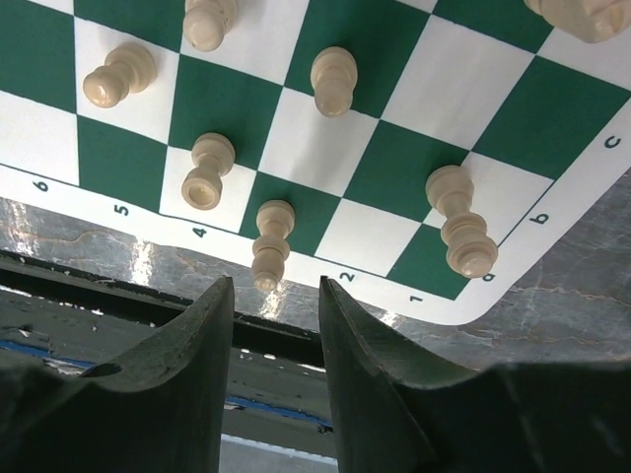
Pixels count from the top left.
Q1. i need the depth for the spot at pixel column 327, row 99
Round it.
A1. I'd say 13 cm.

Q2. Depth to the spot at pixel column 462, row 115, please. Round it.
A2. That's 16 cm.

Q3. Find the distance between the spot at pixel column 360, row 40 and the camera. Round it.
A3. Approximately 14 cm.

